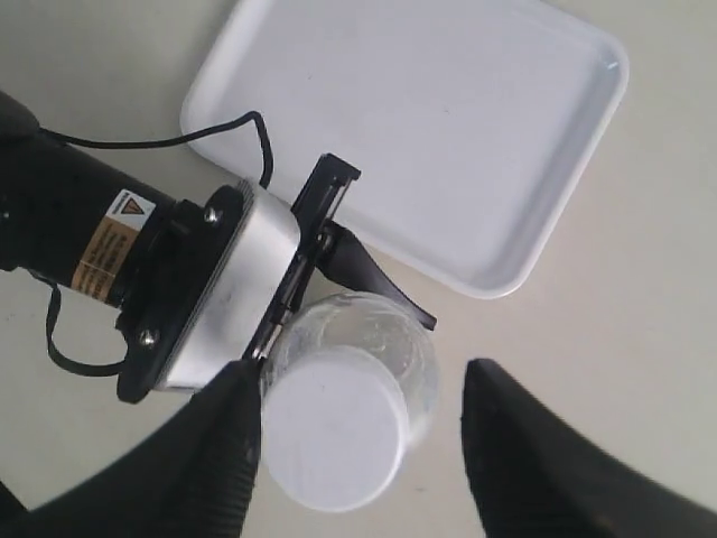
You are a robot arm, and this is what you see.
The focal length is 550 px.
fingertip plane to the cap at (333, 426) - 18 mm
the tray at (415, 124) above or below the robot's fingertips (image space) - above
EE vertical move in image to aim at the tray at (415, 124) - up
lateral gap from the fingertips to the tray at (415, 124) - right 42 mm
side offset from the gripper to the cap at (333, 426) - left 7 mm
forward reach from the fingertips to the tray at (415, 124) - 286 mm
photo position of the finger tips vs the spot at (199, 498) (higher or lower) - higher
